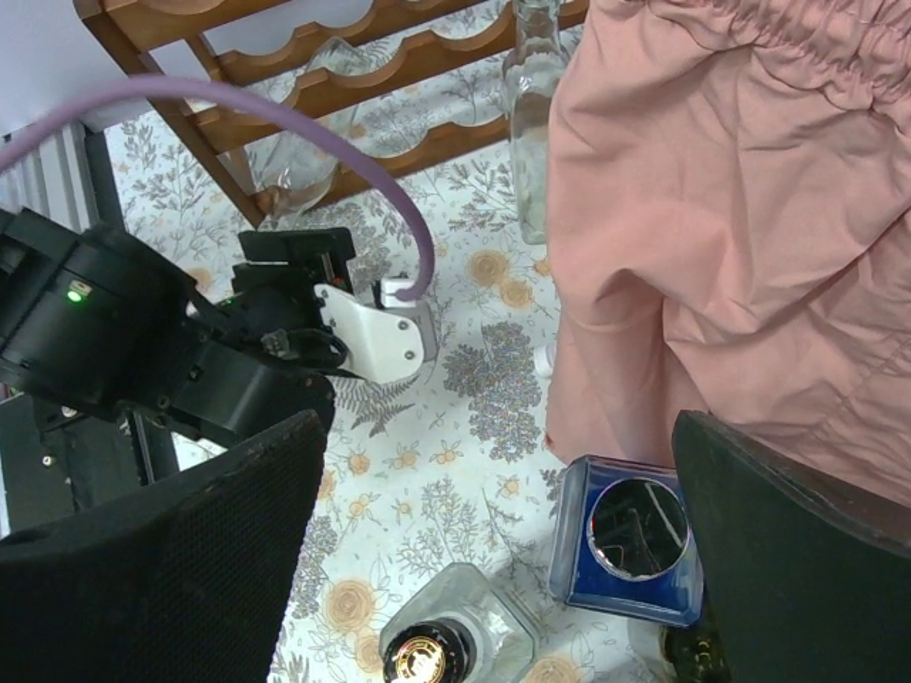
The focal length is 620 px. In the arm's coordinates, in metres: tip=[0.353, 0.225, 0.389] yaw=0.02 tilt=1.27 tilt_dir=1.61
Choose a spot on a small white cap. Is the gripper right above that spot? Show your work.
Small white cap: pixel (537, 356)
Going straight down, the gripper lands at: (544, 553)
Offset right in the image ≈ -0.002 m
Offset up in the image ≈ 0.173 m
Image right, in the arm's axes = (cos(yaw), sin(yaw)) = (cos(0.02), sin(0.02)) = (1.000, 0.020)
Image up, in the arm's axes = (-sin(yaw), cos(yaw)) = (-0.020, 1.000)
Move = offset right * image right + offset up * image up = -0.002 * (1.000, 0.020) + 0.173 * (-0.020, 1.000) = (-0.005, 0.173) m
New position = tip + move = (0.353, 0.225) + (-0.005, 0.173) = (0.348, 0.398) m
Distance to move = sqrt((-0.005)^2 + 0.173^2) = 0.173 m
Lined up (within 0.02 m)? 0.173 >= 0.02, so no
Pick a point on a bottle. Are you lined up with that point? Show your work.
Bottle: pixel (534, 64)
Going straight down, the gripper lands at: (544, 553)
Offset right in the image ≈ 0.008 m
Offset up in the image ≈ 0.315 m
Image right, in the arm's axes = (cos(yaw), sin(yaw)) = (cos(0.02), sin(0.02)) = (1.000, 0.020)
Image up, in the arm's axes = (-sin(yaw), cos(yaw)) = (-0.020, 1.000)
Move = offset right * image right + offset up * image up = 0.008 * (1.000, 0.020) + 0.315 * (-0.020, 1.000) = (0.002, 0.315) m
New position = tip + move = (0.353, 0.225) + (0.002, 0.315) = (0.355, 0.540) m
Distance to move = sqrt(0.002^2 + 0.315^2) = 0.315 m
Lined up (within 0.02 m)? 0.315 >= 0.02, so no
